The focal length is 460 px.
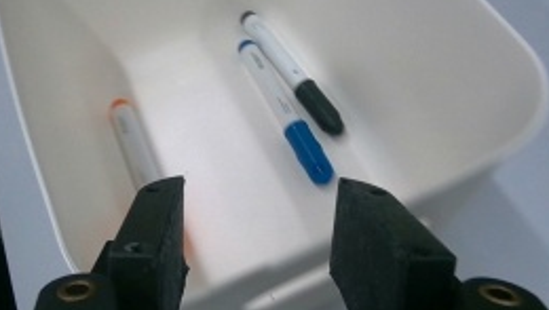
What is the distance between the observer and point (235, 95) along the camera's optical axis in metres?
0.348

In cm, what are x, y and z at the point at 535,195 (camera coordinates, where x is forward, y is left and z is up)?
(31.3, -16.4, -2.6)

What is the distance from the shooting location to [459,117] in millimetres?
232

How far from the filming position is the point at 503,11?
0.397 m

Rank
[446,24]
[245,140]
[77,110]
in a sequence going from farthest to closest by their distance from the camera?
[245,140]
[77,110]
[446,24]

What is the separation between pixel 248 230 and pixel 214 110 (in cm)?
9.9

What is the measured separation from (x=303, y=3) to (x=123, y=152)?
167 millimetres

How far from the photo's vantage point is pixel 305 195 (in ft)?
1.004

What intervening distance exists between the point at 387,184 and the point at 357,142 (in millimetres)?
36

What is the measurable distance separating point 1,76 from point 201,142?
0.196 metres

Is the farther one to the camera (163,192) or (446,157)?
(446,157)

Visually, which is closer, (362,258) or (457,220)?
(362,258)

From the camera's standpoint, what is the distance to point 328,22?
0.322m

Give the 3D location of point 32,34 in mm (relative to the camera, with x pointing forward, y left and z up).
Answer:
(237, 131, 65)

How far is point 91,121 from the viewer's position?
0.957ft

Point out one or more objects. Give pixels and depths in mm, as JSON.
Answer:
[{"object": "orange-tipped marker", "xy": [134, 146], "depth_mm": 314}]

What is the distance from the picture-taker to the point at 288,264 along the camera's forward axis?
0.144m

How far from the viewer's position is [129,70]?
36.0cm
